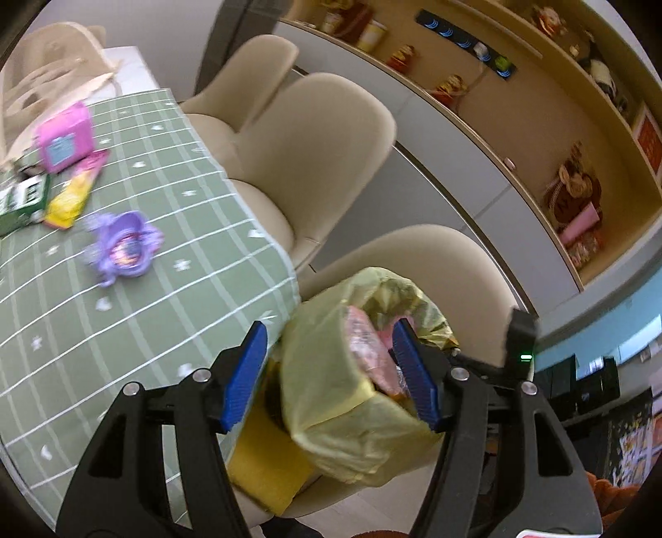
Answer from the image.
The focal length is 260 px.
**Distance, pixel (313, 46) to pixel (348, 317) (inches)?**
approximately 43.1 inches

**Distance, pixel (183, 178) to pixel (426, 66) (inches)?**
approximately 41.5 inches

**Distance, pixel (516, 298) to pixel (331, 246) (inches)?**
approximately 31.6 inches

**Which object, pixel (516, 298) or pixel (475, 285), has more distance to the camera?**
pixel (516, 298)

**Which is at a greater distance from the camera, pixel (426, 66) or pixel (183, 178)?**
pixel (426, 66)

